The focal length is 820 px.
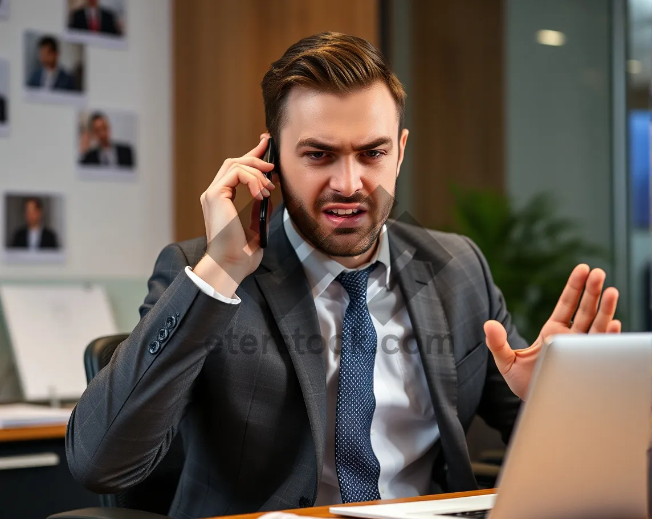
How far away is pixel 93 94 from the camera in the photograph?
10.0 ft

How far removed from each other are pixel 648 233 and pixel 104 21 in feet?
6.93

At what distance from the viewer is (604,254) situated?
2.91m

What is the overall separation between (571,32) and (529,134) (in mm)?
395

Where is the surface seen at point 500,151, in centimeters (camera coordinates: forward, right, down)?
(320, 68, -42)

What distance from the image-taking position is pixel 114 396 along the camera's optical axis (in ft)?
4.16

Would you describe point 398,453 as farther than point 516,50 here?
No

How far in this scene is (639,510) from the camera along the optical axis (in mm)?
920

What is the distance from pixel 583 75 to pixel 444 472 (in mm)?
1893

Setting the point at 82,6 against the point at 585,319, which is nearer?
the point at 585,319

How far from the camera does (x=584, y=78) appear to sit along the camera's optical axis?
2.97m

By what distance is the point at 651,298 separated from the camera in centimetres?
278

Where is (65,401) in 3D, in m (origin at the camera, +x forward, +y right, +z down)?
(2.71, -0.86, 0.47)

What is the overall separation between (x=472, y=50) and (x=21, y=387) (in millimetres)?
2112

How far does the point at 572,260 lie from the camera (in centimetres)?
299

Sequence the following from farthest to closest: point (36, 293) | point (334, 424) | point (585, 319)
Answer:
1. point (36, 293)
2. point (334, 424)
3. point (585, 319)

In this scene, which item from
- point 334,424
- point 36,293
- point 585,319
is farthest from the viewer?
point 36,293

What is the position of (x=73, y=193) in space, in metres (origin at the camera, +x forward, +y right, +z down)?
(3.02, -0.93, -0.24)

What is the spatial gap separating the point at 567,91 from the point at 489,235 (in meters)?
0.61

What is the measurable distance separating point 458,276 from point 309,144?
0.46 meters

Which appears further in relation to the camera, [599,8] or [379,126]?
[599,8]

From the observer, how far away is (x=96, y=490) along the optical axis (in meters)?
1.32

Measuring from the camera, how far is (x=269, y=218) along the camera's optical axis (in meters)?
1.50
